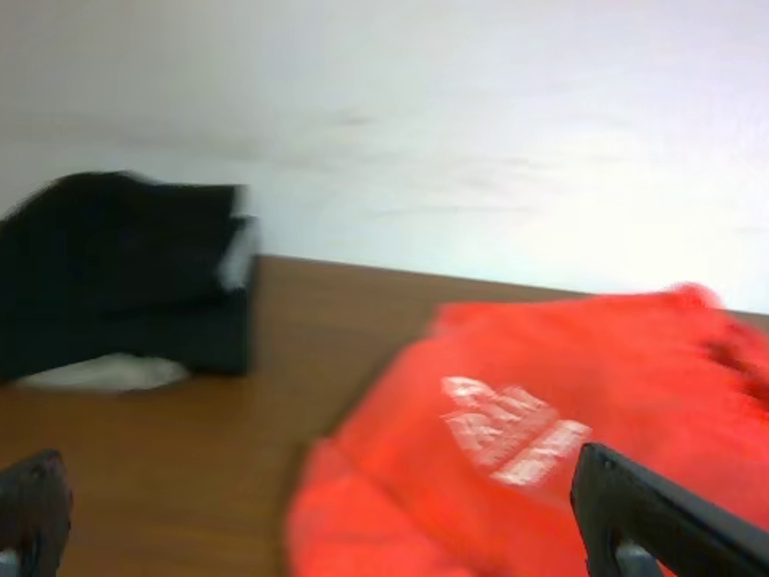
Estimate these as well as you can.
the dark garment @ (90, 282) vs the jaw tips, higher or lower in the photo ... higher
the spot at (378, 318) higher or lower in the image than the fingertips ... higher
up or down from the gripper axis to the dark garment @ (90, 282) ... down
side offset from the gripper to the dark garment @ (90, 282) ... 199 millimetres to the left
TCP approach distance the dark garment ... 324 millimetres
